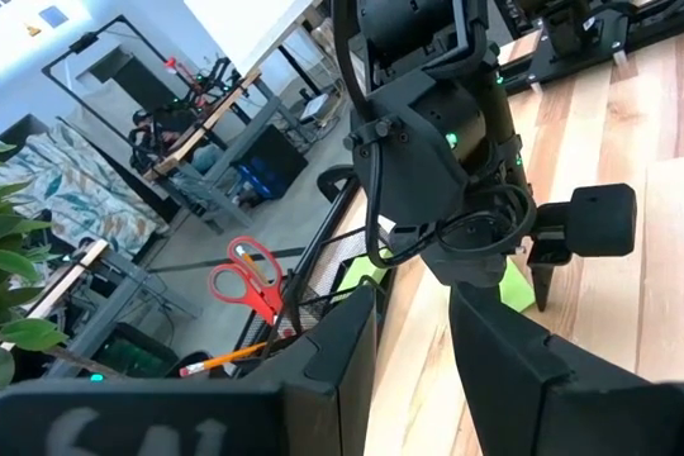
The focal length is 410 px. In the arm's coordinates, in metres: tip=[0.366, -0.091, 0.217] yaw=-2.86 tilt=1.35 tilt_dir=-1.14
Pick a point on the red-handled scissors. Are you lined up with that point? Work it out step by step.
Red-handled scissors: at (262, 298)
Where the gripper would land, going straight down: below the image
Offset right in the image ≈ -0.244 m
Offset up in the image ≈ 0.241 m
Image right, in the arm's axes = (cos(yaw), sin(yaw)) = (cos(-2.86), sin(-2.86)) = (-0.961, -0.278)
Image up, in the arm's axes = (-sin(yaw), cos(yaw)) = (0.278, -0.961)
Move = offset right · image right + offset up · image up = -0.244 · (-0.961, -0.278) + 0.241 · (0.278, -0.961) = (0.301, -0.164) m
Goal = tip + move = (0.366, -0.091) + (0.301, -0.164) = (0.667, -0.255) m
Distance to move = √(0.301² + (-0.164)²) = 0.343 m
Lined up (within 0.02 m)? 0.343 ≥ 0.02, so no
